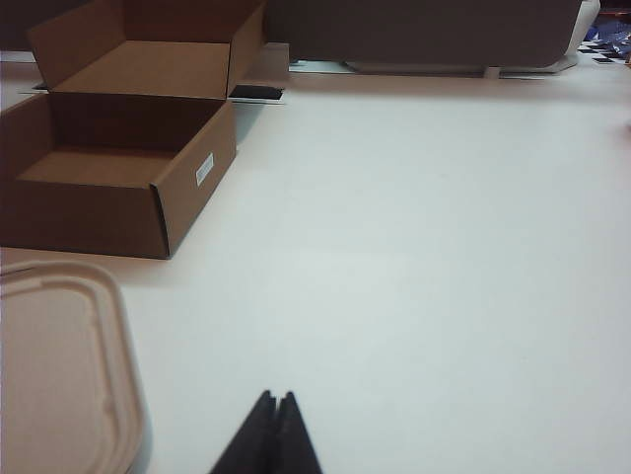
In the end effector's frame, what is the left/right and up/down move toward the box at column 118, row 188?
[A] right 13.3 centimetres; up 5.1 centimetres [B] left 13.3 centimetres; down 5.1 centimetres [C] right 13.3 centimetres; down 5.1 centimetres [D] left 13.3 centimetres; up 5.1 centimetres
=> B
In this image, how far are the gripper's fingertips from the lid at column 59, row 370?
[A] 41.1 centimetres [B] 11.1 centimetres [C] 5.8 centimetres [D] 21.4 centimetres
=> D
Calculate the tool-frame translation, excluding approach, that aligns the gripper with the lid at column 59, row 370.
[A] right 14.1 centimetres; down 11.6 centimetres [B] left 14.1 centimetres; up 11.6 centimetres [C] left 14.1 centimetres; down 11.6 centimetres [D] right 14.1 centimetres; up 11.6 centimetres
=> C
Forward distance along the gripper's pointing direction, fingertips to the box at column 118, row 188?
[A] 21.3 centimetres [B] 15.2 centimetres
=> A
